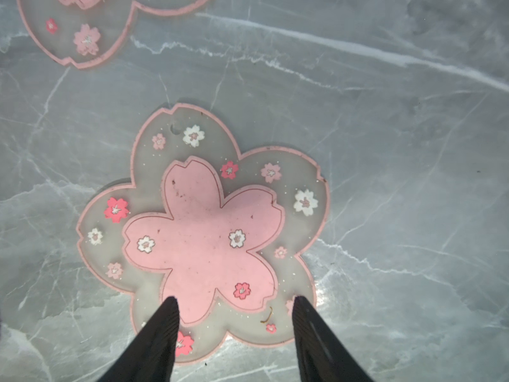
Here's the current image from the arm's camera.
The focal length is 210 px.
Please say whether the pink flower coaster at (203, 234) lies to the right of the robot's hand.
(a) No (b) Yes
a
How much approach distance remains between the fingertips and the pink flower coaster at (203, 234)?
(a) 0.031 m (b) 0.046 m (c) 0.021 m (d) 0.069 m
b
